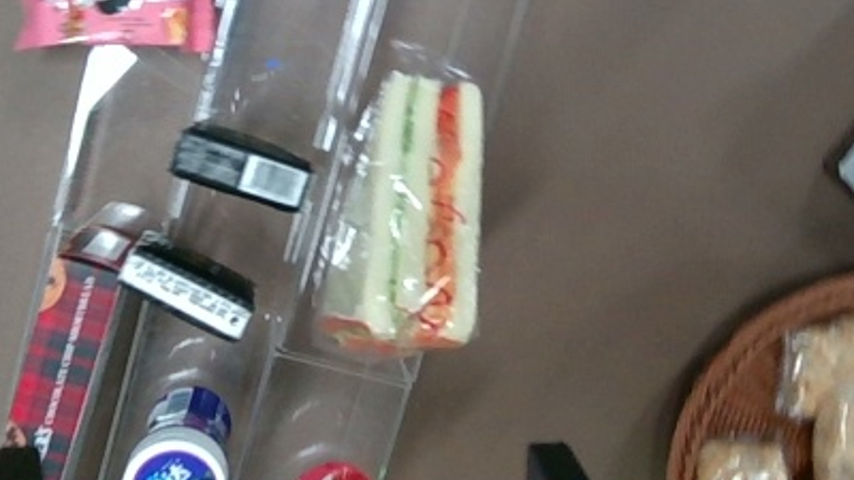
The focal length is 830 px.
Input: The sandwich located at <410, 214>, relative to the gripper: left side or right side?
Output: Should be right.
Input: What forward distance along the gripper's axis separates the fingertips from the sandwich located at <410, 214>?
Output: About 21.6 centimeters, forward only.
